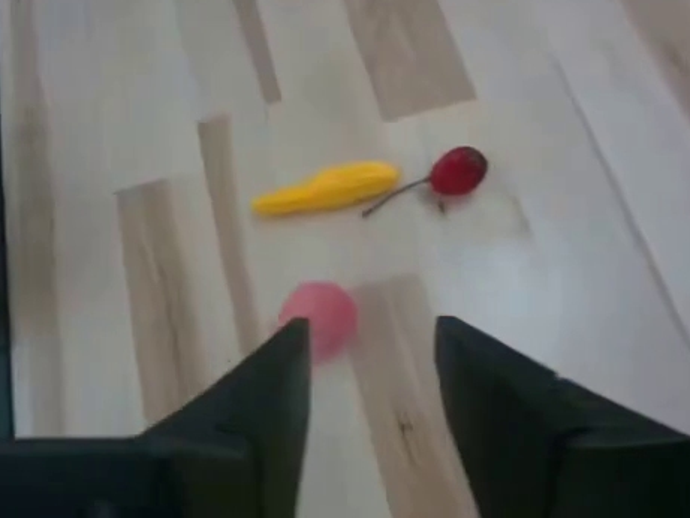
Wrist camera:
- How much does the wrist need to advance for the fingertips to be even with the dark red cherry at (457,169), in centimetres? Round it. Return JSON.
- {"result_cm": 10}
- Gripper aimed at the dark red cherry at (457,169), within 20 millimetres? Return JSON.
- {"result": false}
